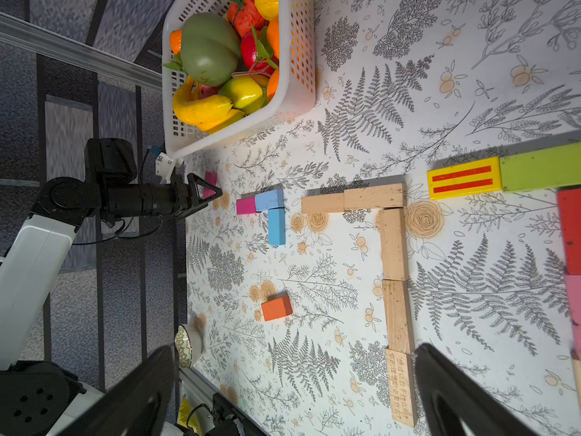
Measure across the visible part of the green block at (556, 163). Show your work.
Actual span ≈ 2.9 cm
Opposite edges: (554, 147), (559, 186)
Span in the image = √((559 - 554)² + (186 - 147)²) = 39 px
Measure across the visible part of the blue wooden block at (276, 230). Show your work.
Actual span ≈ 5.9 cm
Opposite edges: (276, 208), (277, 245)
Span in the image = √((277 - 276)² + (245 - 208)²) = 37 px
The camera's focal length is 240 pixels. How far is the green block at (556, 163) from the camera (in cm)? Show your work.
Depth = focal length × actual span / span in the image = 240 × 2.9 / 39 = 17.8 cm
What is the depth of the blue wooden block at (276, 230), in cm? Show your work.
Depth = focal length × actual span / span in the image = 240 × 5.9 / 37 = 38.3 cm
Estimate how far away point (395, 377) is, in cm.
28.0
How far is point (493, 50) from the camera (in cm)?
22.9
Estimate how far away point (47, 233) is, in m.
0.336
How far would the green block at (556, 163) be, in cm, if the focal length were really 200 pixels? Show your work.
Depth = focal length × actual span / span in the image = 200 × 2.9 / 39 = 14.9 cm
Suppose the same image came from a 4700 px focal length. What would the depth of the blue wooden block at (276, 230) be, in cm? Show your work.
Depth = focal length × actual span / span in the image = 4700 × 5.9 / 37 = 749.5 cm
